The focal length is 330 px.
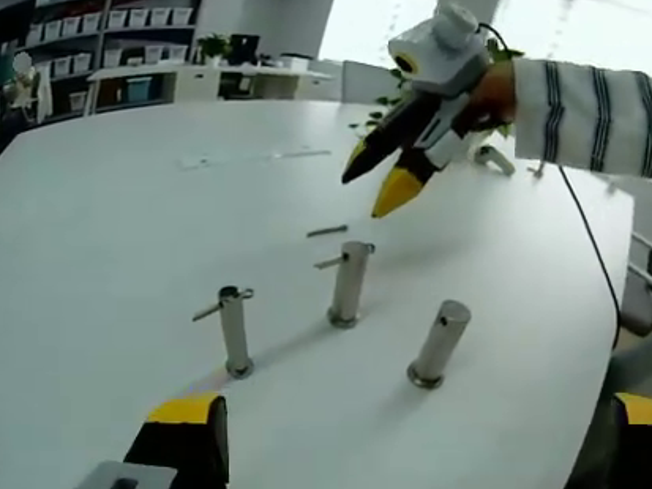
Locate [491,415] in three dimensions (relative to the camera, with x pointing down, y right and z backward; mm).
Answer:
(119, 107, -186)

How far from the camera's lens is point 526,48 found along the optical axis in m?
1.889

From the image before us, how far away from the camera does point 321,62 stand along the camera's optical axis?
3780mm

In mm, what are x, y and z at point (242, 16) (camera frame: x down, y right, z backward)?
(-3438, -1528, -4200)

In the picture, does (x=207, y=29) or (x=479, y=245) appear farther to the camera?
(x=207, y=29)

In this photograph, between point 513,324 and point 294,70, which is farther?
point 294,70

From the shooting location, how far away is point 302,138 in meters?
0.707

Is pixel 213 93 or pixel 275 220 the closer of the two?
pixel 275 220

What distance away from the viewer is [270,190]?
0.448 metres

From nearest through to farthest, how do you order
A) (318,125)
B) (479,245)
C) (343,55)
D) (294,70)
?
(479,245)
(318,125)
(294,70)
(343,55)

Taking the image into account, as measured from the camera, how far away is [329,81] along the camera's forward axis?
3.137 meters

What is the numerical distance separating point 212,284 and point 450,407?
0.684 feet

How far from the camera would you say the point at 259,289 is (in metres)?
0.277

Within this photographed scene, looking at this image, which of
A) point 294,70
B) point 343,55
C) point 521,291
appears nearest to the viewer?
point 521,291

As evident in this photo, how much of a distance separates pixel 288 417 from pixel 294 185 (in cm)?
34.7

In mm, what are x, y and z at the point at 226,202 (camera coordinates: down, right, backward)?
(-51, -124, -399)

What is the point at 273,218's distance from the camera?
0.382 m

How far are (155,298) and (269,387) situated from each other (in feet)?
0.403

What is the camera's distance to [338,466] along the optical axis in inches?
6.12

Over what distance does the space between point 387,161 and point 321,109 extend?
1.760 ft

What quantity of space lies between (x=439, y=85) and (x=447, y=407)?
256mm

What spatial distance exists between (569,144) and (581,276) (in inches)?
9.34

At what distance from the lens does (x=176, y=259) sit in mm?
293
